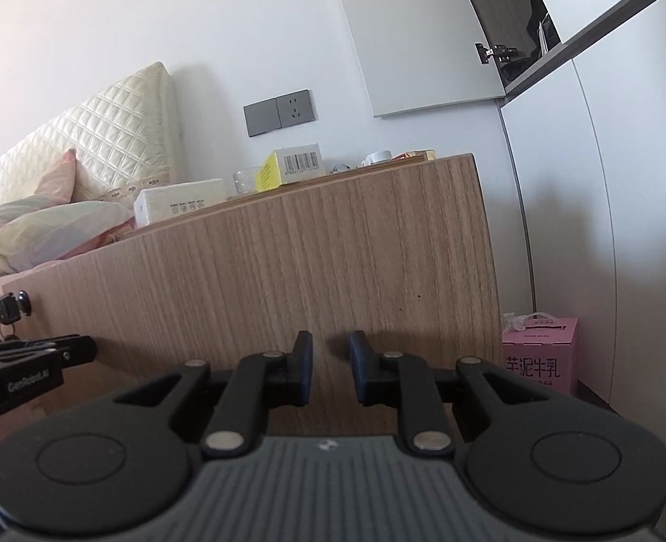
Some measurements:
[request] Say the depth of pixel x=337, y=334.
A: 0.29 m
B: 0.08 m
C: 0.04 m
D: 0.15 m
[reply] D
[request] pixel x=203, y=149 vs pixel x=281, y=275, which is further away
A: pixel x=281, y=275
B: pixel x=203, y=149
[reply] B
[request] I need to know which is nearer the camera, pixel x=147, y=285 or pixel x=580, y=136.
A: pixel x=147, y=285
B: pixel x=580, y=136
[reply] A
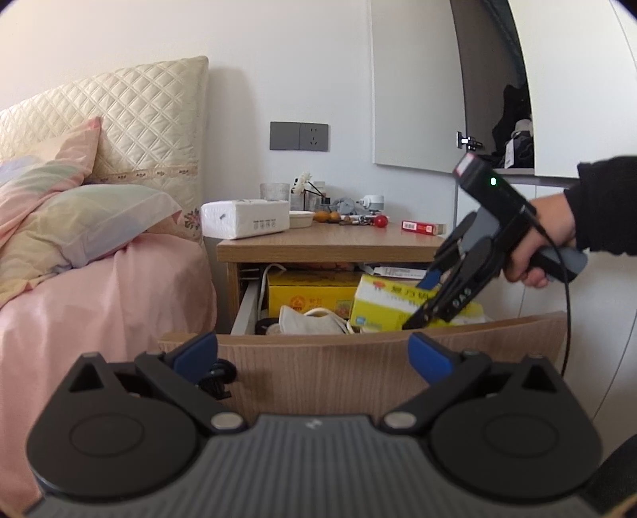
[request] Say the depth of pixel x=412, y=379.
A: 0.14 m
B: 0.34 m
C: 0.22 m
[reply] C
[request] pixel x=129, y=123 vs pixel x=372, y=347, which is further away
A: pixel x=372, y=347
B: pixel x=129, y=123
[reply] B
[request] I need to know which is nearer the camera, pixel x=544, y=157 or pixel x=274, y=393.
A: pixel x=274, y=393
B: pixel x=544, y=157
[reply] A
